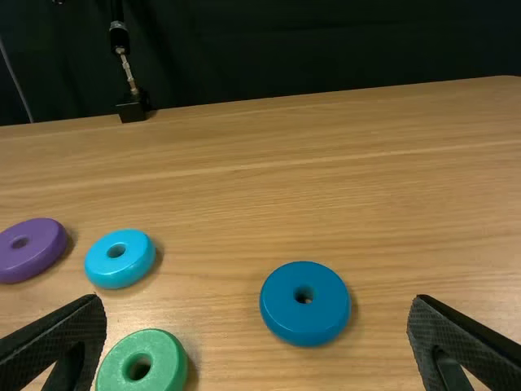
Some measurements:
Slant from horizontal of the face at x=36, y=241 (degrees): 1
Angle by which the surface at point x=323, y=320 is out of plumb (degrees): 89
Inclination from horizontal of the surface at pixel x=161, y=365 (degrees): 1
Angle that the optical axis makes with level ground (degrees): 38
